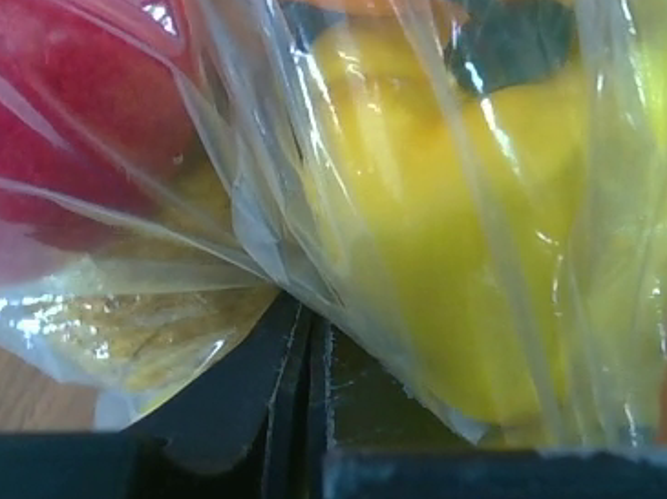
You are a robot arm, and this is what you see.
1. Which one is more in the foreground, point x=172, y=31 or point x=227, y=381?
point x=227, y=381
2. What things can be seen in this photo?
Clear plastic bag, red and yellow fruit- or vegetable-like items, a brown item, black gripper, wooden surface
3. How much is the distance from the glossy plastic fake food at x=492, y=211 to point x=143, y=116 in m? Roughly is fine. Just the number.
0.07
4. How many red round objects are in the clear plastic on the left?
There is one red round object on the left.
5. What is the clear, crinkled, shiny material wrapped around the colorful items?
A clear plastic bag
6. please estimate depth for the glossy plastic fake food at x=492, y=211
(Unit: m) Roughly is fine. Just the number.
0.14
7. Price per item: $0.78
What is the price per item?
$0.78
